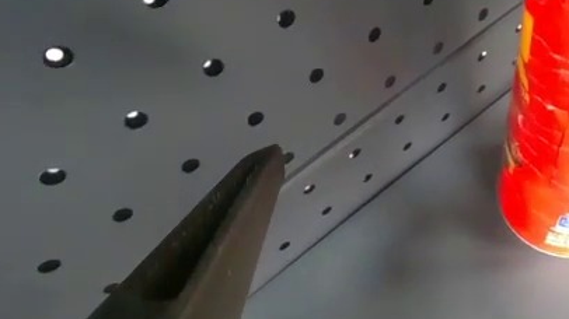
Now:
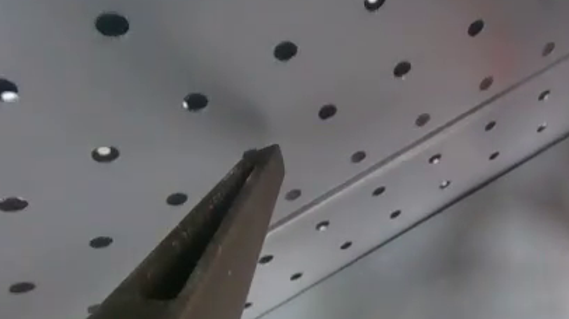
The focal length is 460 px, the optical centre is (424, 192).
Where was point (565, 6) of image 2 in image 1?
[445, 11]
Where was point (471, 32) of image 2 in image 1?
[371, 39]
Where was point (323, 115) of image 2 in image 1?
[251, 122]
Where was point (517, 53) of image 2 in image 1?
[412, 54]
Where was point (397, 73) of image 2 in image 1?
[312, 80]
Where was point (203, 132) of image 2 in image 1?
[145, 147]
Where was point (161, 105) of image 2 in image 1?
[106, 125]
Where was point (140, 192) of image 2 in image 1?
[88, 211]
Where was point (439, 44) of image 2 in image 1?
[345, 51]
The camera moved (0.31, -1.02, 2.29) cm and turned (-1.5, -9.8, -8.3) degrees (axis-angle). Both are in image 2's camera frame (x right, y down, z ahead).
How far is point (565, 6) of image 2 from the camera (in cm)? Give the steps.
In image 1: (445, 11)
Lens distortion: small
Without the rotation = (445, 11) rotated by (1.5, 9.8, 8.3) degrees = (554, 3)
Shift in x = 554 - 565 = -11 px
Pixels from centre = 554 - 424 = 130 px
Depth = (focal length * move right - pixels from centre * move ahead) / shift = (460 * 0.31 - 130 * 2.29) / (-11) = (142.6 - 297.7) / (-11) = -155.1 / (-11) = 14.1 cm
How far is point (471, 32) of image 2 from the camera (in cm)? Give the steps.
In image 1: (371, 39)
Lens distortion: small
Without the rotation = (371, 39) rotated by (1.5, 9.8, 8.3) degrees = (473, 25)
Shift in y = 25 - 32 = -7 px, too small to triangulate
Depth by eye ≈ 13.2 cm
